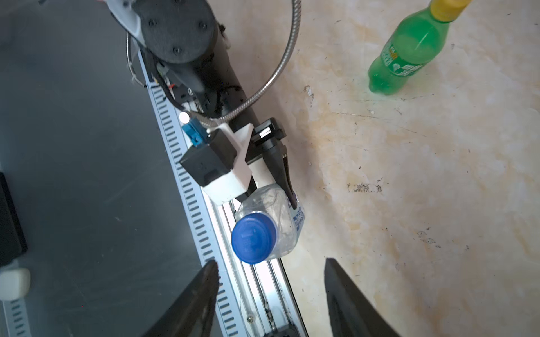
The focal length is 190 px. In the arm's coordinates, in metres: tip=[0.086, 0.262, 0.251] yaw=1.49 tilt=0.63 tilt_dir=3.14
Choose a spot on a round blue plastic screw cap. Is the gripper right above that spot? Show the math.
Round blue plastic screw cap: at (253, 238)
Spot straight below the gripper: (276, 250)
Offset right in the image ~ -0.016 m
Offset up in the image ~ 0.009 m
Image right, in the arm's axes = (cos(yaw), sin(yaw)) = (cos(1.49), sin(1.49)) = (0.081, 0.997)
Image up, in the arm's axes = (-sin(yaw), cos(yaw)) = (-0.997, 0.081)
Move = offset right * image right + offset up * image up = -0.016 * (0.081, 0.997) + 0.009 * (-0.997, 0.081) = (-0.010, -0.015) m
New position = tip + move = (0.086, 0.262) + (-0.010, -0.015) = (0.076, 0.247) m
Distance to move = sqrt((-0.010)**2 + (-0.015)**2) = 0.018 m
Lined up (within 0.02 m)? 0.018 < 0.02, so yes
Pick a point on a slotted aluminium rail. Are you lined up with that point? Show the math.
Slotted aluminium rail: at (187, 187)
Spot straight below the gripper: (276, 250)
Offset right in the image ~ -0.174 m
Offset up in the image ~ 0.055 m
Image right, in the arm's axes = (cos(yaw), sin(yaw)) = (cos(1.49), sin(1.49)) = (0.081, 0.997)
Image up, in the arm's axes = (-sin(yaw), cos(yaw)) = (-0.997, 0.081)
Move = offset right * image right + offset up * image up = -0.174 * (0.081, 0.997) + 0.055 * (-0.997, 0.081) = (-0.069, -0.169) m
New position = tip + move = (0.086, 0.262) + (-0.069, -0.169) = (0.017, 0.093) m
Distance to move = sqrt((-0.069)**2 + (-0.169)**2) = 0.183 m
Lined up (within 0.02 m)? 0.183 >= 0.02, so no
